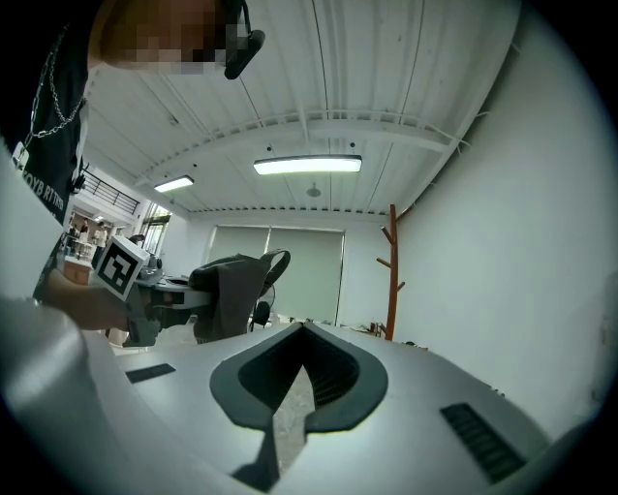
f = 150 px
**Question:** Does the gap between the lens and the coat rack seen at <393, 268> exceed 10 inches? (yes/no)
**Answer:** Yes

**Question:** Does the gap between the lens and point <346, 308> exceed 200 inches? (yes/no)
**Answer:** No

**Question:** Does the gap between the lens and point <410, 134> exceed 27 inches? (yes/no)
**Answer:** Yes

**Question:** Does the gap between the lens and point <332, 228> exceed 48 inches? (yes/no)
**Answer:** Yes

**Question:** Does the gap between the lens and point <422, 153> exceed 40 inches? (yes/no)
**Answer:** Yes

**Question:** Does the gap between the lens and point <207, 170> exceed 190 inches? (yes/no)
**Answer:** No

